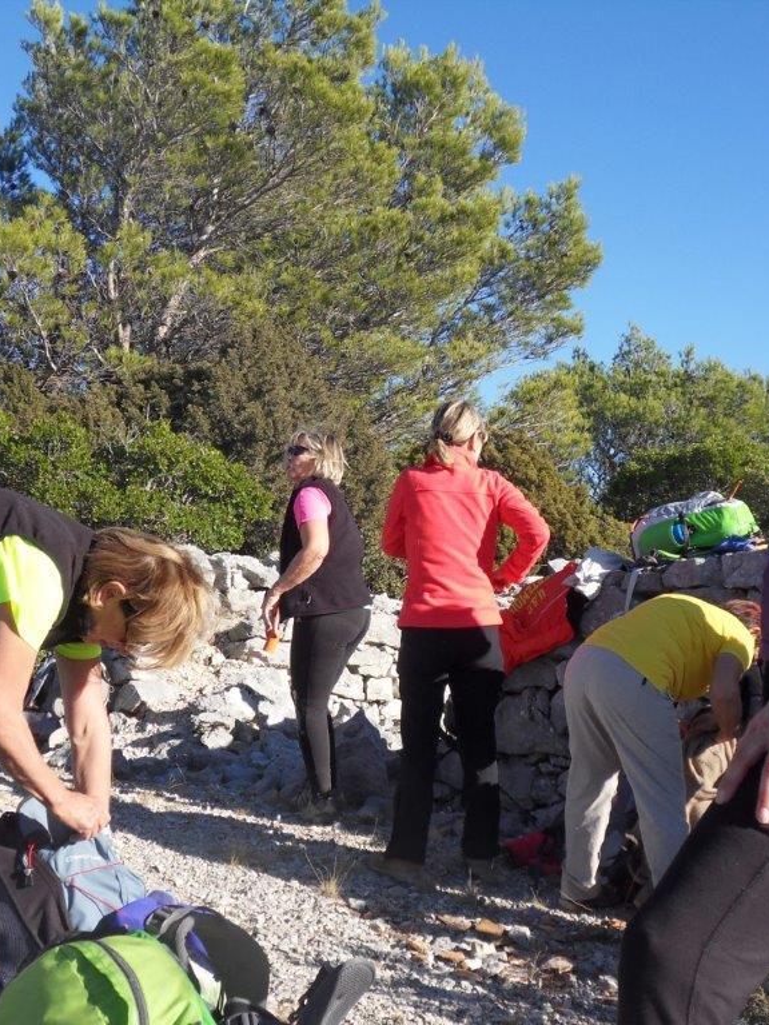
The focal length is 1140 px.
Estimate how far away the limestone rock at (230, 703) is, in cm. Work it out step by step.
Edges: (197, 715), (249, 702)
Actual span ≈ 35.1 cm
Span in the image = √((249 − 197)² + (715 − 702)²) = 54 px
Distance = focal length × actual span ÷ span in the image = 1140 × 35.1 ÷ 54 = 741.0 cm
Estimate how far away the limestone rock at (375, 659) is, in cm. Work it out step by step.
Edges: (349, 659), (396, 659)
Actual span ≈ 35.5 cm
Span in the image = 396 − 349 = 47 px
Distance = focal length × actual span ÷ span in the image = 1140 × 35.5 ÷ 47 = 861.1 cm
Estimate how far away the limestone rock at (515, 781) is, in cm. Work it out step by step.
Edges: (517, 758), (518, 808)
Actual span ≈ 24.1 cm
Span in the image = √((518 − 517)² + (808 − 758)²) = 50 px
Distance = focal length × actual span ÷ span in the image = 1140 × 24.1 ÷ 50 = 549.5 cm
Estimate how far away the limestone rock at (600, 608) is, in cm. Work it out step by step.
Edges: (581, 622), (624, 592)
Actual span ≈ 24.5 cm
Span in the image = √((624 − 581)² + (622 − 592)²) = 52 px
Distance = focal length × actual span ÷ span in the image = 1140 × 24.5 ÷ 52 = 537.1 cm
